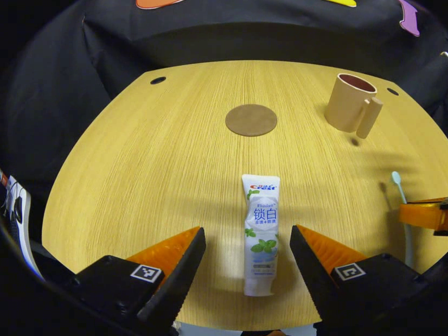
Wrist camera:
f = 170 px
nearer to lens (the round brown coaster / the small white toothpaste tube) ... the small white toothpaste tube
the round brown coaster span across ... 7.9 cm
